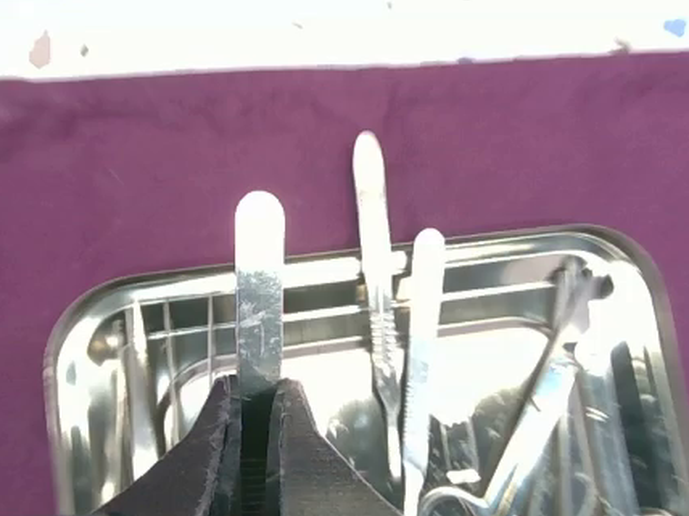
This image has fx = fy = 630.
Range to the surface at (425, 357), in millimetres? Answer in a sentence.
The camera is separated from the surface at (425, 357) by 251 millimetres.

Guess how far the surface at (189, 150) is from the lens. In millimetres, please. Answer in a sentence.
The z-distance from the camera to the surface at (189, 150) is 254 millimetres.

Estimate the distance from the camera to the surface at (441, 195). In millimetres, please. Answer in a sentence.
From the look of it, the surface at (441, 195) is 267 millimetres from the camera.

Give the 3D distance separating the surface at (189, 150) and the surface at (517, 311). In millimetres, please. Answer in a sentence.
The distance of the surface at (189, 150) from the surface at (517, 311) is about 150 millimetres.

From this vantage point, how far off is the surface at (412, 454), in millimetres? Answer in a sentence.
Measured from the camera, the surface at (412, 454) is 243 millimetres away.

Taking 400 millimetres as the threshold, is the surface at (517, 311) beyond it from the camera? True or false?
false

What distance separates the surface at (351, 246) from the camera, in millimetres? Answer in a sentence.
The depth at the surface at (351, 246) is 257 millimetres.

